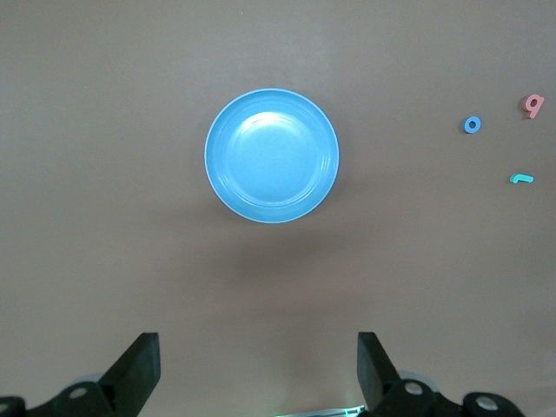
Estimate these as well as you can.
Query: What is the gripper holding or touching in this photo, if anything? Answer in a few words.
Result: Nothing that can be seen
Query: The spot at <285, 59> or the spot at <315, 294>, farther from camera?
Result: spot at <315, 294>
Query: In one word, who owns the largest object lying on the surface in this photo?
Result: Unknown
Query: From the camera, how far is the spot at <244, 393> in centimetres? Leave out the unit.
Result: 62.4
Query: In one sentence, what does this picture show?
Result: A round blue plate lies on a plain grey-brown surface with three small colorful character-shaped pieces to its right and dark gripper fingers at the bottom.
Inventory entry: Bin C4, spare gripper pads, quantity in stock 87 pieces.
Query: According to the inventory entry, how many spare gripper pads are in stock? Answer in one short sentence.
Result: There are 87 pieces in stock.
